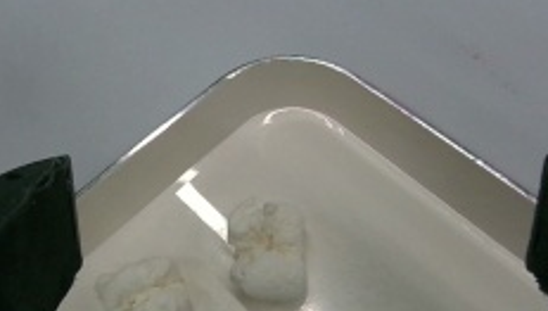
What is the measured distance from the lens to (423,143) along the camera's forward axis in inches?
5.83

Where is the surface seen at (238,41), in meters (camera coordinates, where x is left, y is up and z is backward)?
(0.014, 0.043, -0.194)

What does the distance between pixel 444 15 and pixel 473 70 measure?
2.7 centimetres

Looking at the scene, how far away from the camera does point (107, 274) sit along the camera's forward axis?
0.459 ft

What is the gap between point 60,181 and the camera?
85mm

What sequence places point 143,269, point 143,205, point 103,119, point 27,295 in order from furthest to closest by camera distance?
point 103,119 > point 143,205 > point 143,269 > point 27,295

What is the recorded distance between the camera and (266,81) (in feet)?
0.545

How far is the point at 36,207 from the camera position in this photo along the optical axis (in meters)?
0.077

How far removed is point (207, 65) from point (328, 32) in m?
0.047

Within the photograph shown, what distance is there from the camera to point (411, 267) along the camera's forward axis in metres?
0.144

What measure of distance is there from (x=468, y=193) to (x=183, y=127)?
0.277ft

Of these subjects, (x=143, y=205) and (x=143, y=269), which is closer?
(x=143, y=269)

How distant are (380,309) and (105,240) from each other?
82 mm

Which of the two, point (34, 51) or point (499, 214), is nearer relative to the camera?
point (499, 214)

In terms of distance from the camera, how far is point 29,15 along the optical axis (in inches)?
8.30

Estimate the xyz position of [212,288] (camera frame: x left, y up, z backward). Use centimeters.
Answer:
(1.7, -3.7, -14.5)

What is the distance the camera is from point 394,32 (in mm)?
190

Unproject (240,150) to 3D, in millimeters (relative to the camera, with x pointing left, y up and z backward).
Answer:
(11, 2, -167)

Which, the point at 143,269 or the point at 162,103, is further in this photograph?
the point at 162,103

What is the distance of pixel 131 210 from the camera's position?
0.156 meters

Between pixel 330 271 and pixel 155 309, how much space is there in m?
0.048

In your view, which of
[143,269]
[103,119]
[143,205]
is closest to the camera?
[143,269]

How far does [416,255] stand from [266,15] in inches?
4.21
